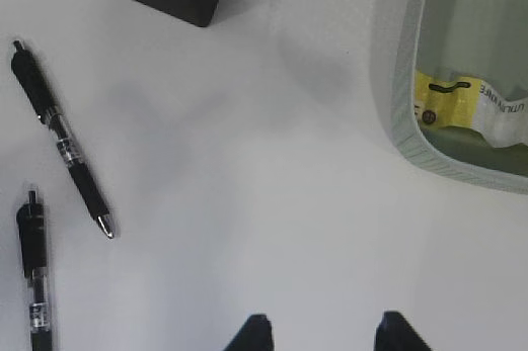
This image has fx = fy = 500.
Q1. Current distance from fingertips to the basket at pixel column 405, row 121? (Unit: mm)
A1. 205

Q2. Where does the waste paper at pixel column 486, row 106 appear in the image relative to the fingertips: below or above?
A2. above

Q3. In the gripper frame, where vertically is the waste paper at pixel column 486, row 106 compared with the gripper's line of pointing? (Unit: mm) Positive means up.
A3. 1

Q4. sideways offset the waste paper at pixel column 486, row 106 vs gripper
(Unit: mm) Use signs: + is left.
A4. -124

